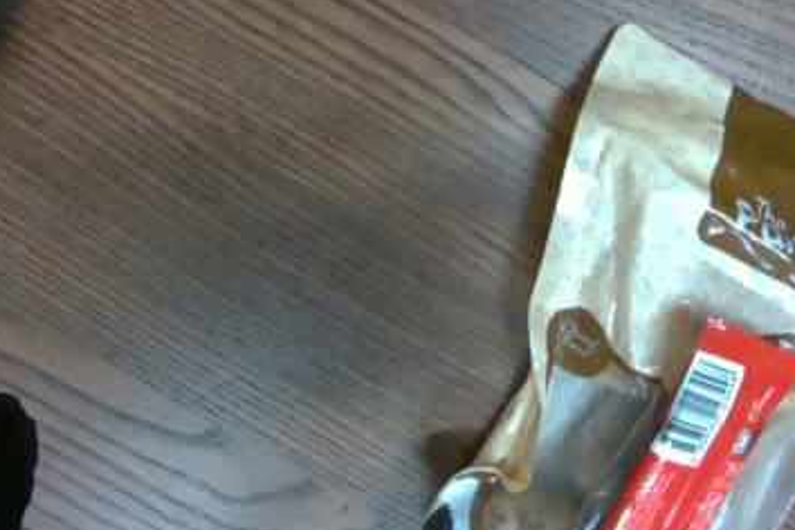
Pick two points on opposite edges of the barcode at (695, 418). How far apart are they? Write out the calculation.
Actual size ≈ 3.2 cm
Endpoints: (676, 461), (723, 359)
Size in the image = √((723 - 676)² + (461 - 359)²) = 112 px
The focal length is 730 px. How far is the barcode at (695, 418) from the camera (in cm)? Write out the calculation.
Depth = focal length × actual size / size in the image = 730 × 3.2 / 112 = 20.9 cm
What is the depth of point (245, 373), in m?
0.256
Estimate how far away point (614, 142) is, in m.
0.218
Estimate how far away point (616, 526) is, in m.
0.212
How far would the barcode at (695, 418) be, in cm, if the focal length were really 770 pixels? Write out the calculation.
Depth = focal length × actual size / size in the image = 770 × 3.2 / 112 = 22.0 cm
